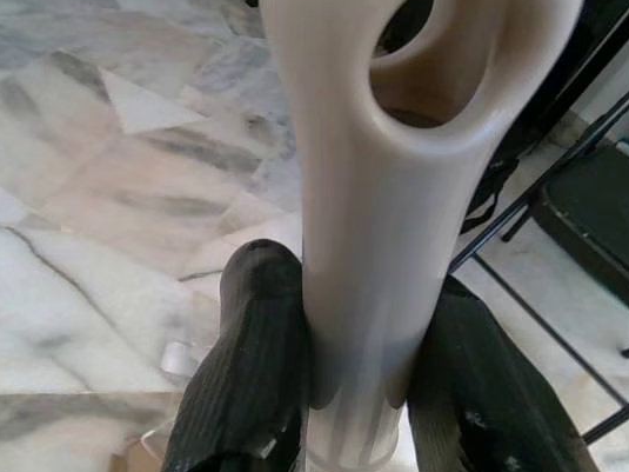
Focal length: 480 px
1. Using depth, how far is the spot at [607, 30] from the beige broom handle at [370, 241]? A rough figure will do.
Approx. 49 inches
2. Using depth, how far is the spot at [232, 206] from the spot at [299, 324]? A rough figure will do.
Approx. 38 inches
3. Using depth, how far is the spot at [116, 146] from the spot at [366, 241]? A rough figure will do.
Approx. 43 inches
4. Using depth, how far is the spot at [73, 277] from the spot at [374, 154]? A rough figure will do.
Approx. 35 inches
